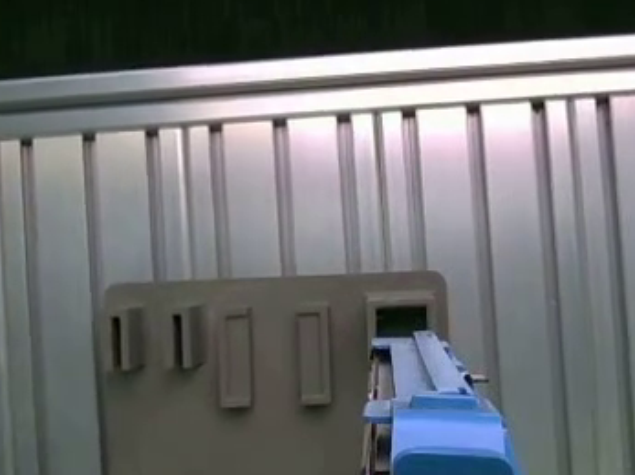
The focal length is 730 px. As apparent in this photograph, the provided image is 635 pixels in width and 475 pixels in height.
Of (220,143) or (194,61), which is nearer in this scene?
(220,143)

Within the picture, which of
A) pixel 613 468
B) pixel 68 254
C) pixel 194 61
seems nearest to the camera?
pixel 613 468

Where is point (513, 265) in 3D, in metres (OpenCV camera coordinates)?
(0.119, 0.017, 0.430)

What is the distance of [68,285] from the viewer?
45.8 centimetres

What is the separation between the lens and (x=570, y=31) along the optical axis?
3.924ft

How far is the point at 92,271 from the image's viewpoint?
0.457m

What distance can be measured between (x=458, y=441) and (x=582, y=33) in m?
1.226

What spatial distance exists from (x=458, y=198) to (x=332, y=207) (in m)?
0.077

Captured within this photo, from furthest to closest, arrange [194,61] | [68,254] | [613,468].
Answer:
[194,61] > [68,254] > [613,468]

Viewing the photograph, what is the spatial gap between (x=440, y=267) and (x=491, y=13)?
900 millimetres

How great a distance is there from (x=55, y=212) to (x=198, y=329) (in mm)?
118

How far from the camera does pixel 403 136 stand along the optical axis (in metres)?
0.440

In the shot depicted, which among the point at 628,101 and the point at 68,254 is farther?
the point at 68,254

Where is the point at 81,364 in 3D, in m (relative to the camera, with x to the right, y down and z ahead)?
(-0.144, 0.078, 0.456)

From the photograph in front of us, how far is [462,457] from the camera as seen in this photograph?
0.104 metres

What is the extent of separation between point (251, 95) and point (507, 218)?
173 millimetres

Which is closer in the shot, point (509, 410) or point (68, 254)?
point (509, 410)

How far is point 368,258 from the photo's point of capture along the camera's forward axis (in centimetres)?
43.8

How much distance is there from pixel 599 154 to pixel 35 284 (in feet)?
1.165

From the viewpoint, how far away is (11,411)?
460 mm

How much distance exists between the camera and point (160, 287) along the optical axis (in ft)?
1.448

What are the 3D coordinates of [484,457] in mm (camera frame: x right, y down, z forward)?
(24, 32, 104)

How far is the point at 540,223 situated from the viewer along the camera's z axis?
0.430m
